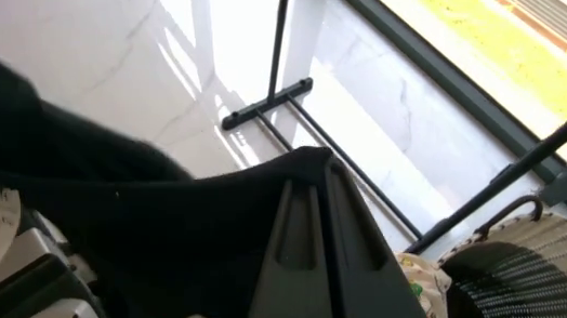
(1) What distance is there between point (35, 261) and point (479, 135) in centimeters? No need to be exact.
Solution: Approx. 132 cm
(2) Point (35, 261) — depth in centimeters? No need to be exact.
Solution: Approx. 49 cm
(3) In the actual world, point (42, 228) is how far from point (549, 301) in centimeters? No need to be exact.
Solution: Approx. 99 cm
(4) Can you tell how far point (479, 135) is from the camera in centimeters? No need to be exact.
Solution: Approx. 125 cm
